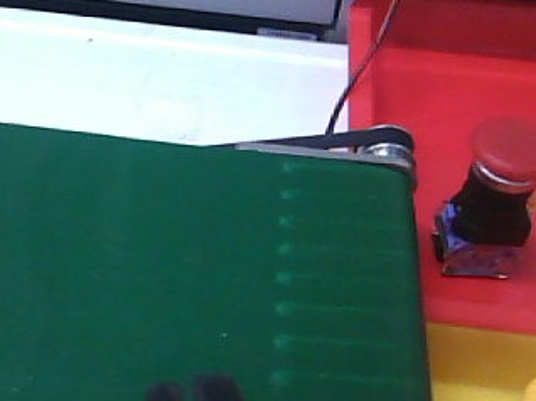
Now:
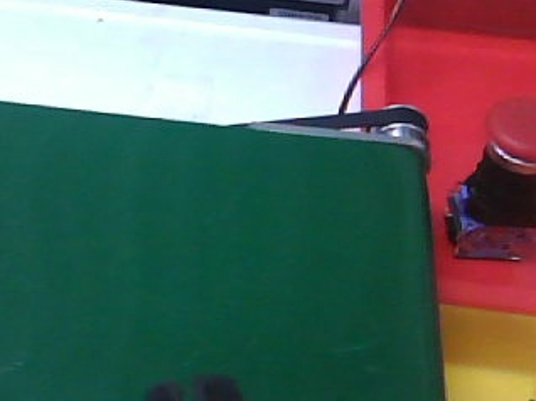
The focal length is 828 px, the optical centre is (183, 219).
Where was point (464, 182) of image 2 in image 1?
[450, 201]
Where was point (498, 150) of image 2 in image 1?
[482, 169]
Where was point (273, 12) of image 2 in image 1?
[262, 32]
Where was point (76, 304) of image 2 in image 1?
[67, 325]
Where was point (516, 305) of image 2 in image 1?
[503, 324]
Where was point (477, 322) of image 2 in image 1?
[465, 340]
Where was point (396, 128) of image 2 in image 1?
[383, 148]
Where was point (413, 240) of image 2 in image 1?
[401, 259]
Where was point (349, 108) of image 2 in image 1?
[336, 128]
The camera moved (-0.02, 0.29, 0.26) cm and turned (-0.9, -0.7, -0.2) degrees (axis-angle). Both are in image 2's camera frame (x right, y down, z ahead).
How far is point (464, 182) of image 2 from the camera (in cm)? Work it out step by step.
Same point in image 1: (450, 201)
Lens distortion: small
Without the rotation = (450, 201) rotated by (0.9, 0.7, 0.2) degrees = (461, 189)
Disparity in y = 189 - 182 = 7 px, too small to triangulate
Estimated depth ≈ 39.6 cm
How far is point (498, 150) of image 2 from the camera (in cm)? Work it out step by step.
Same point in image 1: (482, 169)
Lens distortion: small
Without the rotation = (482, 169) rotated by (0.9, 0.7, 0.2) degrees = (494, 157)
Disparity in y = 157 - 150 = 7 px, too small to triangulate
Estimated depth ≈ 35.6 cm
